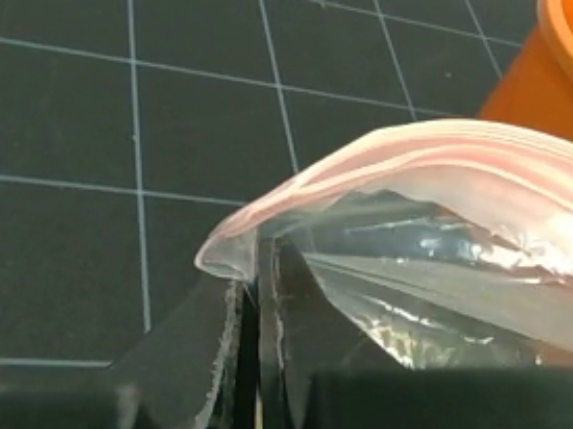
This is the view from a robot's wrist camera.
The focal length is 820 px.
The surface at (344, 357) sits 9.2 centimeters from the camera.
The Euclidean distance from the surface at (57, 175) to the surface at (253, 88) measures 16.2 centimeters.
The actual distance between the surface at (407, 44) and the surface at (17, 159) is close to 34.4 centimeters.
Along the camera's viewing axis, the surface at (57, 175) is 45.4 centimeters out.
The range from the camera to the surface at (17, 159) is 45.1 centimeters.
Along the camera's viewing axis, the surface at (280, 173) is 52.1 centimeters out.
